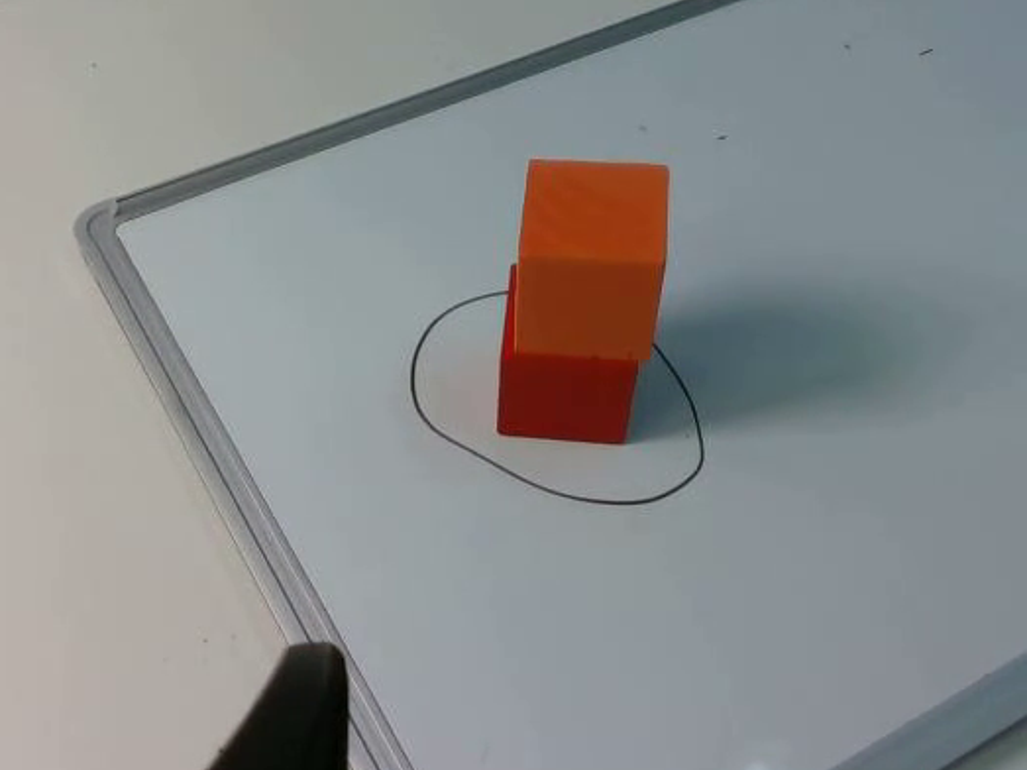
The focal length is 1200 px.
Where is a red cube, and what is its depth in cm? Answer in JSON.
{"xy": [552, 397], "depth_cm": 45.7}
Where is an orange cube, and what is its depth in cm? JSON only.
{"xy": [597, 217], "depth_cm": 41.2}
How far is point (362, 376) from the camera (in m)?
0.503
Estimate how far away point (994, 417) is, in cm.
47.5
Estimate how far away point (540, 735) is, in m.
0.399
